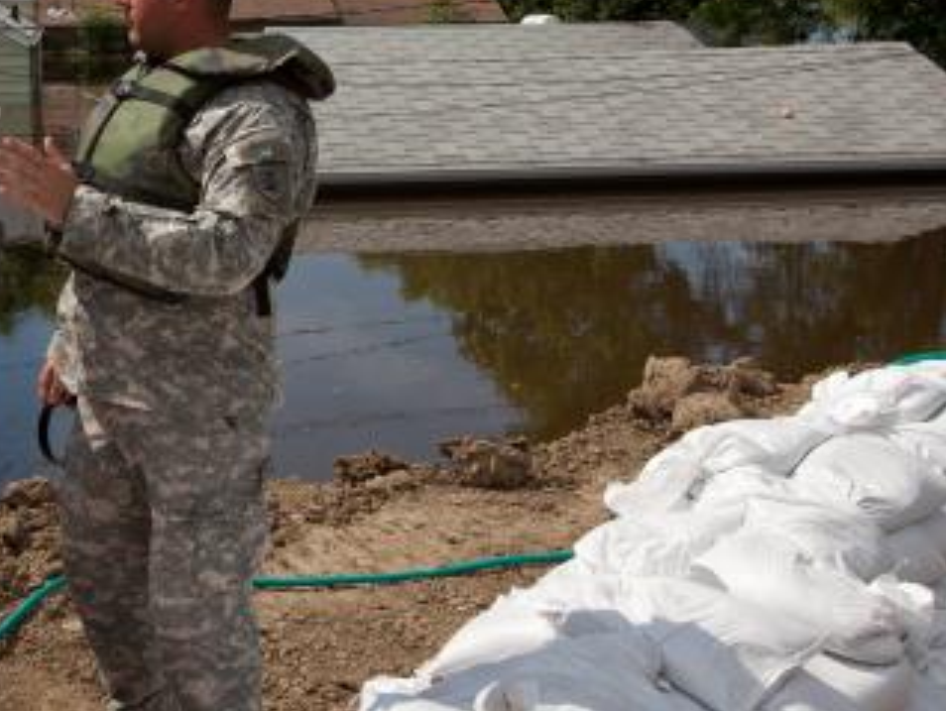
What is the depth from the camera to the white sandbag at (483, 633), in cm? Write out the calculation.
Opposite edges: (418, 669), (561, 609)
Actual span across the line of sight ≈ 28.1 cm
Span in pixels = √((561 − 418)² + (669 − 609)²) = 155 px
Focal length ≈ 1490 px
Distance = focal length × actual span / span in pixels = 1490 × 28.1 / 155 = 270.1 cm
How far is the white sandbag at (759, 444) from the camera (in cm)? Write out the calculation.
Opposite edges: (667, 448), (831, 434)
Actual span across the line of sight ≈ 40.5 cm
Span in pixels = √((831 − 667)² + (448 − 434)²) = 165 px
Distance = focal length × actual span / span in pixels = 1490 × 40.5 / 165 = 365.7 cm
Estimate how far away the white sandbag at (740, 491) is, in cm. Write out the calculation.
Opposite edges: (692, 504), (788, 480)
Actual span across the line of sight ≈ 22.6 cm
Span in pixels = √((788 − 692)² + (504 − 480)²) = 99 px
Distance = focal length × actual span / span in pixels = 1490 × 22.6 / 99 = 340.1 cm
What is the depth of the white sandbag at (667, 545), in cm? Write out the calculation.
Opposite edges: (575, 549), (737, 529)
Actual span across the line of sight ≈ 35.2 cm
Span in pixels = √((737 − 575)² + (549 − 529)²) = 163 px
Distance = focal length × actual span / span in pixels = 1490 × 35.2 / 163 = 321.8 cm
